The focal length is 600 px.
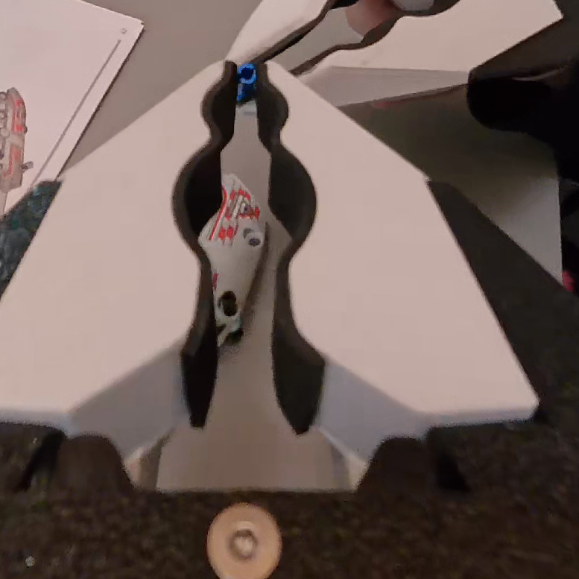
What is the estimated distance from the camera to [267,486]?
0.718 ft

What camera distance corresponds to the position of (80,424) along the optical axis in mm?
68

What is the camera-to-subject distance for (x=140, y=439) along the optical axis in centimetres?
7.7

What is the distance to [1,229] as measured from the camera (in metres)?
0.085

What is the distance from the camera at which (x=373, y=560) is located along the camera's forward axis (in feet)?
0.188

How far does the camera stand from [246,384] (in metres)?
0.228

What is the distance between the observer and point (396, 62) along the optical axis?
15.2cm

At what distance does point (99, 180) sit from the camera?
9.4 centimetres
